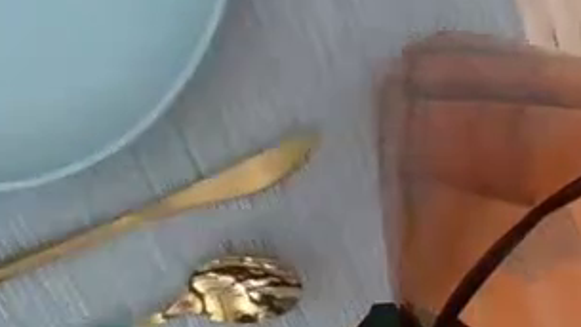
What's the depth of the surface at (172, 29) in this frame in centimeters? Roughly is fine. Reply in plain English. The surface at (172, 29) has a depth from the camera of 22 cm.
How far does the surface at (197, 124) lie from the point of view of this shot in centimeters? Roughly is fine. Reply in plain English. The camera is separated from the surface at (197, 124) by 25 cm.
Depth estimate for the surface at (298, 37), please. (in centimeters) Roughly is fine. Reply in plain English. Measured from the camera, the surface at (298, 37) is 24 cm away.
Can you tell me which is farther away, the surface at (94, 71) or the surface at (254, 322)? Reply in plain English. Of the surface at (94, 71) and the surface at (254, 322), the one sitting further away is the surface at (254, 322).
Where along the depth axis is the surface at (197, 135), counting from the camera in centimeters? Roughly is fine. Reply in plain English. From where the picture was taken, the surface at (197, 135) is about 25 cm away.
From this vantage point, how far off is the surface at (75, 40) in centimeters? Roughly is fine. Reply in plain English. The photo places the surface at (75, 40) at a depth of 23 cm.
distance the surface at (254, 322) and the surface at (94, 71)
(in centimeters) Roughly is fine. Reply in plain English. The surface at (254, 322) and the surface at (94, 71) sit about 12 cm from each other.
